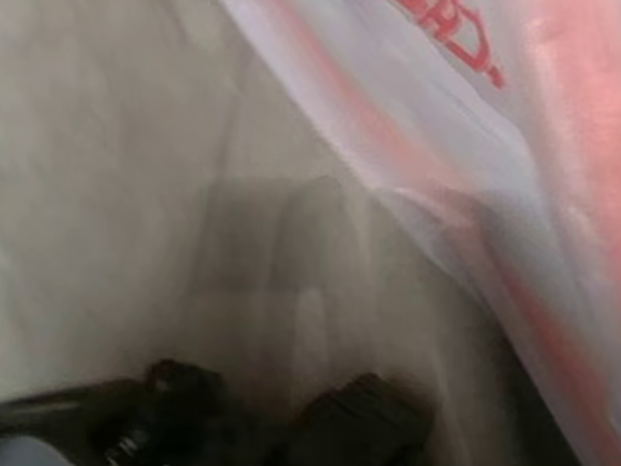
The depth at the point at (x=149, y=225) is 0.73 m.
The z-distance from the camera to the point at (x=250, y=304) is 0.69 m.
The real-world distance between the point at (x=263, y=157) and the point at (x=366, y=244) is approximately 0.10 m.
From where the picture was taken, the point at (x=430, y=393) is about 0.63 m away.
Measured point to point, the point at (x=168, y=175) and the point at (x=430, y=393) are 0.26 m apart.
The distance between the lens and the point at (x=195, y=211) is 0.70 m.
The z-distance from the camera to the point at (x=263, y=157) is 0.65 m.
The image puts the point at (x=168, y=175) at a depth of 0.71 m.
